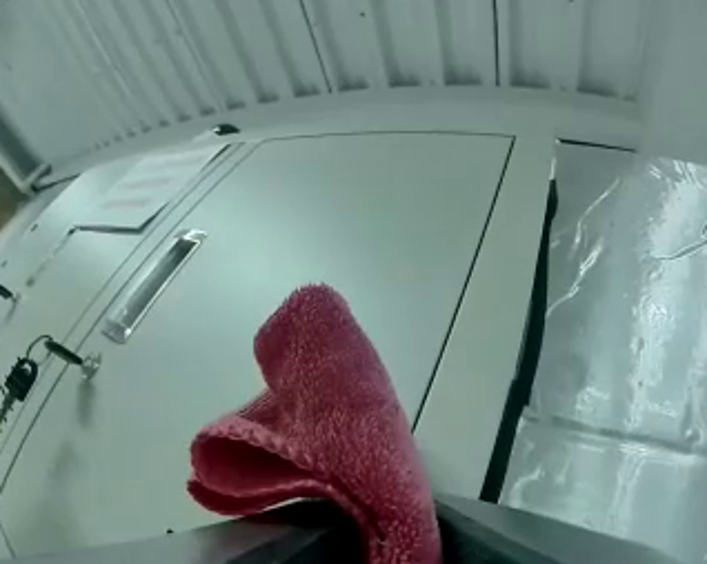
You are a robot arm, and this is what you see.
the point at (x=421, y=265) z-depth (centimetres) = 17.5
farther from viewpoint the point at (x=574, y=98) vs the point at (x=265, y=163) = point at (x=574, y=98)
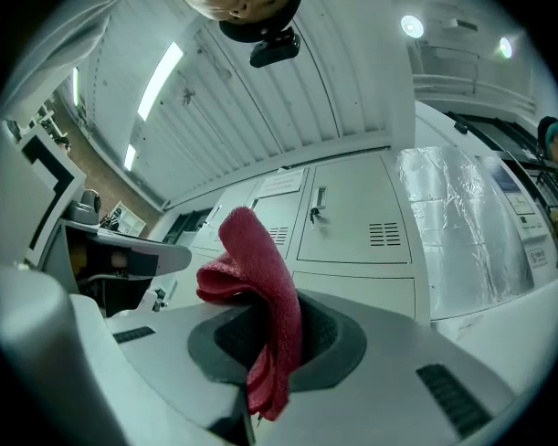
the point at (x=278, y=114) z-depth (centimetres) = 128.3
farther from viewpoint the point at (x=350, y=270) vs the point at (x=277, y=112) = point at (x=277, y=112)
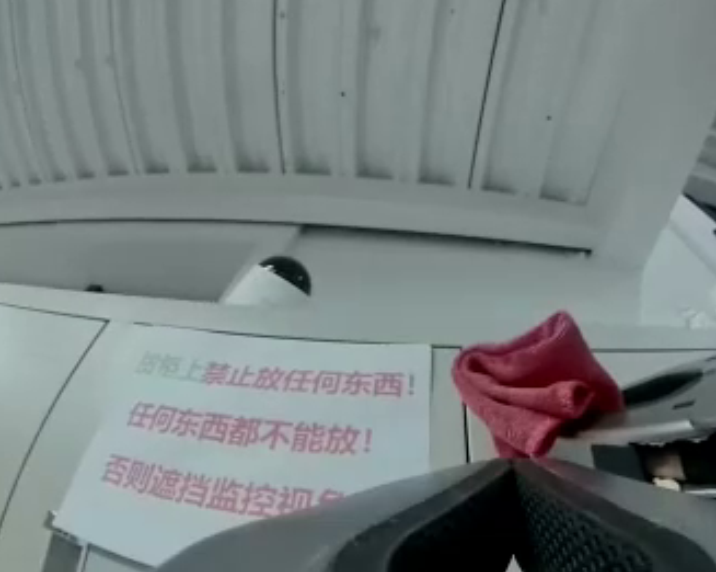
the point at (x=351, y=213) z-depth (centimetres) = 119.4
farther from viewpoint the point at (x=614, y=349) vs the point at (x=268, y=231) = point at (x=268, y=231)
